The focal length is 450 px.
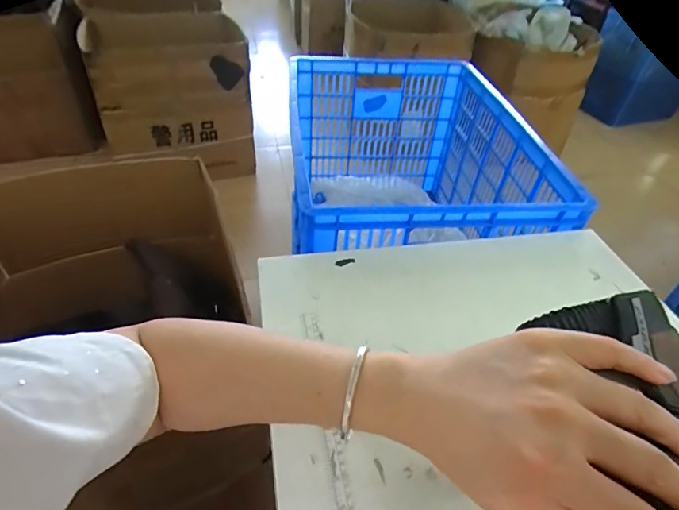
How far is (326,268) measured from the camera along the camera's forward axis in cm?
64.2

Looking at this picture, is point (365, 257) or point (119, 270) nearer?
point (365, 257)

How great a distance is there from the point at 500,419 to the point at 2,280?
1.221 metres

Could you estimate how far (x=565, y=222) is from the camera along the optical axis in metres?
0.721

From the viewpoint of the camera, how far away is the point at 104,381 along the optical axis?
0.279 m

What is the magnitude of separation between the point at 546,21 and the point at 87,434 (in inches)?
100.96

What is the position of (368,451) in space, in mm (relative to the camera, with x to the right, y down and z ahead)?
(29, 194, 441)

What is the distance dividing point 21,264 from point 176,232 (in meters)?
0.358

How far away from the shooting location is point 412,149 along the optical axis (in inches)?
51.64

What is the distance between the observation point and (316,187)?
52.63 inches

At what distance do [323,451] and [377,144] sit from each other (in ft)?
3.271

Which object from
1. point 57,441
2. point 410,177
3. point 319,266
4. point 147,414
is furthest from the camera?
point 410,177

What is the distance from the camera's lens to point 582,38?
7.127ft

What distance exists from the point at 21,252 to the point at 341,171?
33.09 inches

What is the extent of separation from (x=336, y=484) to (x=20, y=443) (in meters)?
0.285

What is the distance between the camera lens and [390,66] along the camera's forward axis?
3.764ft

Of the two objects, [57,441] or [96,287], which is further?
[96,287]

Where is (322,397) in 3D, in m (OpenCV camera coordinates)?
(-0.012, 0.099, 0.309)

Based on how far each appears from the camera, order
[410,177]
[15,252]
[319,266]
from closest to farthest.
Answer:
[319,266] < [15,252] < [410,177]

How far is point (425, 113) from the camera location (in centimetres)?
123.3

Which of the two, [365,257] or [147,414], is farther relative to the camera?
[365,257]

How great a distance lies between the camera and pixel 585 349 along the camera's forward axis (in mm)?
234

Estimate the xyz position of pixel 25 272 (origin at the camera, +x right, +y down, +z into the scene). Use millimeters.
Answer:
(-747, 43, 1063)
